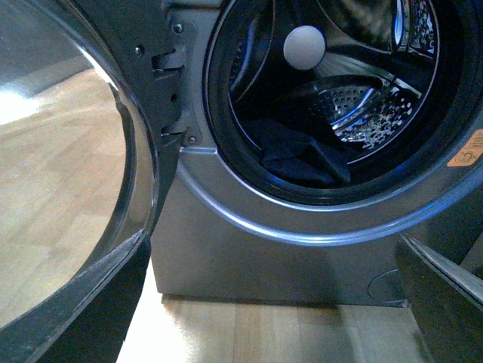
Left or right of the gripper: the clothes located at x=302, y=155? right
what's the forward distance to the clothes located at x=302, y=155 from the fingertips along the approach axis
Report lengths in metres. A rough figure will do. 0.38 m
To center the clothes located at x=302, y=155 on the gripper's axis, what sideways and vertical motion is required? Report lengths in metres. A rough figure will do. right: 0.09 m, down: 0.14 m
